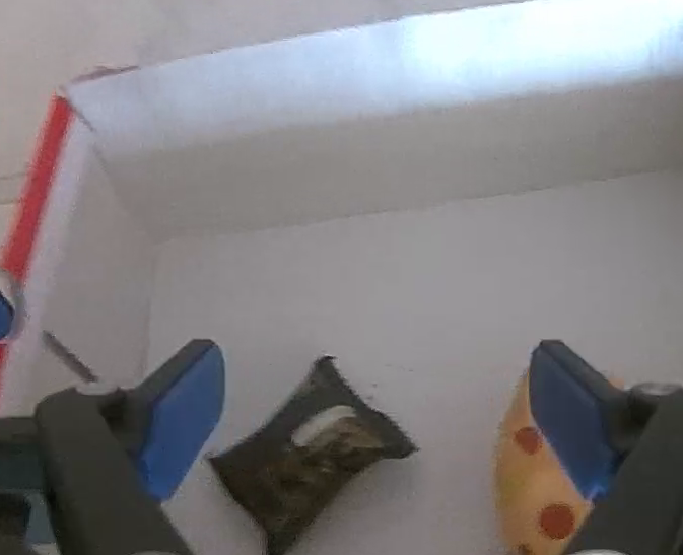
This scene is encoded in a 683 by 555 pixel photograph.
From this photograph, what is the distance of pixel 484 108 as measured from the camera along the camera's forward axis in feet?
1.018

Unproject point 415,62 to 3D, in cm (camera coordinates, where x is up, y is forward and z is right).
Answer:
(8.5, 29.1, 2.9)

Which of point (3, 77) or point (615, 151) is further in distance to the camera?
point (3, 77)

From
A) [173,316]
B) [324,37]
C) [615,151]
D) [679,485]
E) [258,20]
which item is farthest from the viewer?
[258,20]

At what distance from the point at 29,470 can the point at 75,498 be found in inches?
0.75

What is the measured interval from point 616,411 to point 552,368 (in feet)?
0.074

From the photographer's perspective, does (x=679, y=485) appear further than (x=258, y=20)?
No

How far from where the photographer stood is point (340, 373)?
324 millimetres

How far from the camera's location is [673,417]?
8.8 cm

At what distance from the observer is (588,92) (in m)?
0.302

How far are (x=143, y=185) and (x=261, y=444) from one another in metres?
0.138

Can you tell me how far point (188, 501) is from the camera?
1.000 ft

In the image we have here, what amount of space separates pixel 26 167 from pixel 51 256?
0.659 ft

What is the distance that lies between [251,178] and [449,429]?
144 mm

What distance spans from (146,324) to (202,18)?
0.238 m

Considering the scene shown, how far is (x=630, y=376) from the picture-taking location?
294mm

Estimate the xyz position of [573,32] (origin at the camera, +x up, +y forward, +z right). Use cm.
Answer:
(9.5, 27.6, 9.1)

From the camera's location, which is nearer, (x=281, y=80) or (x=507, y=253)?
(x=281, y=80)

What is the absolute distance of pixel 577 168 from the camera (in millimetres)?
340

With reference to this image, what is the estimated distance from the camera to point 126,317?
338mm

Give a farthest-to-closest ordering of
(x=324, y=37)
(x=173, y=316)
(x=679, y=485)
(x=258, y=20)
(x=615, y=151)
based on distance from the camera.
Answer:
(x=258, y=20) → (x=173, y=316) → (x=615, y=151) → (x=324, y=37) → (x=679, y=485)

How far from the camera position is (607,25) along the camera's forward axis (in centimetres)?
27.2

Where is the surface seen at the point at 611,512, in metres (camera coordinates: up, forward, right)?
(-0.023, 0.068, 0.026)
